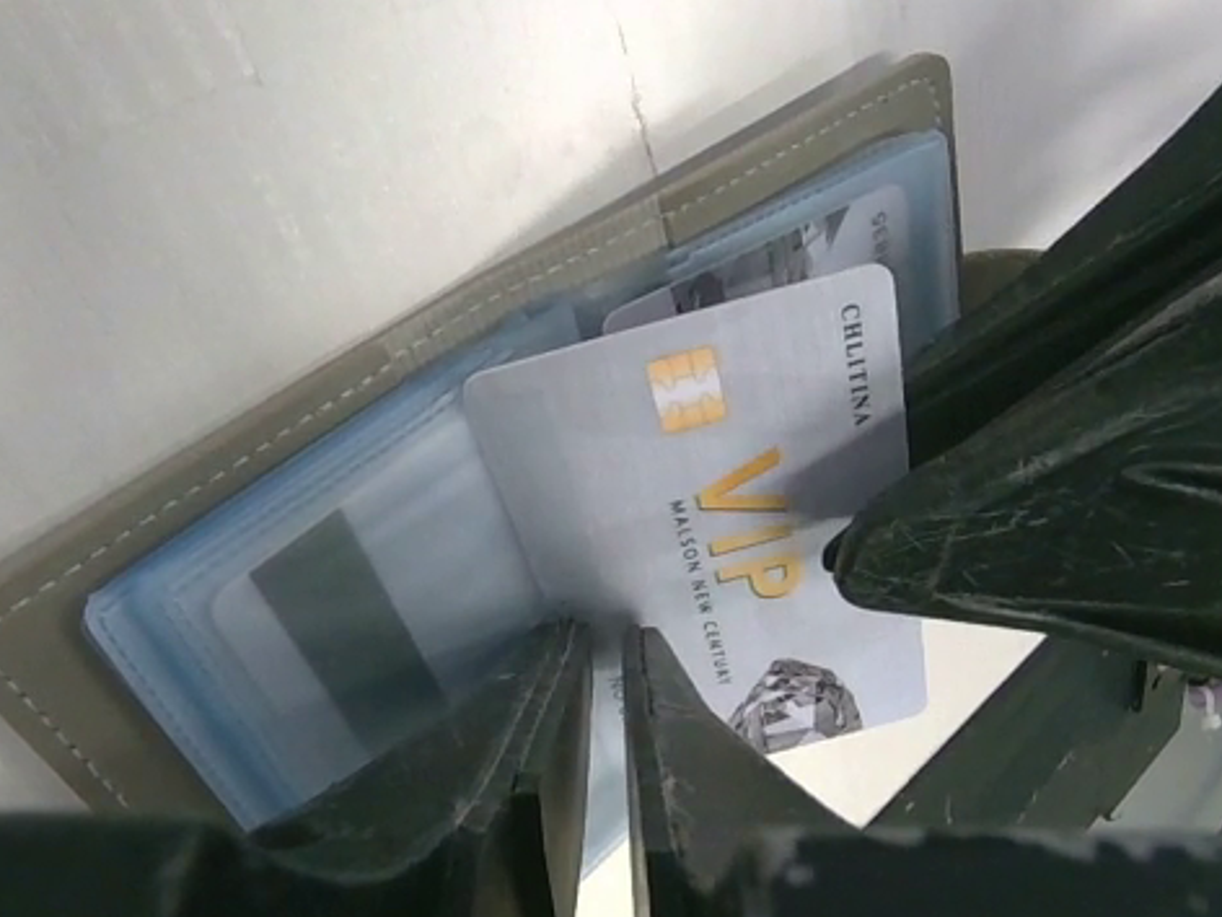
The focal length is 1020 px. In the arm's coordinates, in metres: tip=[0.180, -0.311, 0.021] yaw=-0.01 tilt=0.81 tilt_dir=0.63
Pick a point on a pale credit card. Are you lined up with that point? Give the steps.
Pale credit card: at (679, 462)
Where the gripper would land if lowered straight down: (585, 626)
Error right in the picture ~ 0.011 m
Error up in the picture ~ 0.025 m
Picture right, in the arm's axes = (cos(yaw), sin(yaw)) = (cos(-0.01), sin(-0.01)) = (1.000, -0.010)
Picture up, in the arm's axes = (-sin(yaw), cos(yaw)) = (0.010, 1.000)
Move = error right * picture right + error up * picture up = 0.011 * (1.000, -0.010) + 0.025 * (0.010, 1.000) = (0.011, 0.025) m
Goal = tip + move = (0.180, -0.311) + (0.011, 0.025) = (0.191, -0.286) m
Length of the move = sqrt(0.011**2 + 0.025**2) = 0.027 m
Lined up (within 0.02 m)? 0.027 >= 0.02, so no
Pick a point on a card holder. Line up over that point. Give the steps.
Card holder: at (16, 643)
Where the gripper would land if lowered straight down: (585, 626)
Error right in the picture ~ -0.070 m
Error up in the picture ~ 0.018 m
Picture right, in the arm's axes = (cos(yaw), sin(yaw)) = (cos(-0.01), sin(-0.01)) = (1.000, -0.010)
Picture up, in the arm's axes = (-sin(yaw), cos(yaw)) = (0.010, 1.000)
Move = error right * picture right + error up * picture up = -0.070 * (1.000, -0.010) + 0.018 * (0.010, 1.000) = (-0.070, 0.019) m
Goal = tip + move = (0.180, -0.311) + (-0.070, 0.019) = (0.110, -0.292) m
Length of the move = sqrt((-0.070)**2 + 0.019**2) = 0.073 m
Lined up before moving (within 0.02 m)? 0.073 >= 0.02, so no
